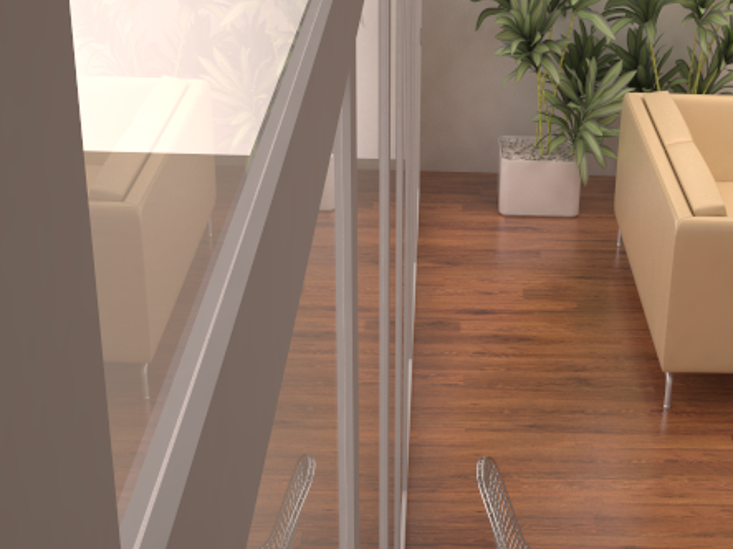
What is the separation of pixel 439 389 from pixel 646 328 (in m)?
1.12

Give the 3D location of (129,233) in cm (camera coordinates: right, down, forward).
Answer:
(-6, -1, 39)

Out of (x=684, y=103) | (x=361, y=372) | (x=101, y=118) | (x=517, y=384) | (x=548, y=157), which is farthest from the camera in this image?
(x=548, y=157)

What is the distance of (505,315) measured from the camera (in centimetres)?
657

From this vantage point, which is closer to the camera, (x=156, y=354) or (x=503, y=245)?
(x=156, y=354)

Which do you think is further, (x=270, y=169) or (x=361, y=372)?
(x=361, y=372)

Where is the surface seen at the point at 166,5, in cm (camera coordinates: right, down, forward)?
(-6, -8, 44)

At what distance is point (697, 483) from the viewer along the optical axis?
520 centimetres

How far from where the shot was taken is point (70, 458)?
0.97ft

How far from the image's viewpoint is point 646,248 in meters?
6.16

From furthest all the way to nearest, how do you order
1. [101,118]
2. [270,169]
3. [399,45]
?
[399,45] → [270,169] → [101,118]

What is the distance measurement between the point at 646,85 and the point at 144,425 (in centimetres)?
758

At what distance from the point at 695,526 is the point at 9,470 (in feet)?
16.1

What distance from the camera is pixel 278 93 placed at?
0.75 meters

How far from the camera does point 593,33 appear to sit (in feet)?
26.4

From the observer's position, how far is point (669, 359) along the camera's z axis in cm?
564

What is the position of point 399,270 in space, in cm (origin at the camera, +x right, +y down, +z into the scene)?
(8, -1, 352)

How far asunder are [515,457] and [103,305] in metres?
5.11

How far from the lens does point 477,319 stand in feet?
21.4

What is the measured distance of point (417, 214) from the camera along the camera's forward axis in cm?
741

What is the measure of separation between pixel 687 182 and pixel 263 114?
5259 mm

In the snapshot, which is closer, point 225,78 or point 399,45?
point 225,78

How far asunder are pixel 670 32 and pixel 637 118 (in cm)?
156
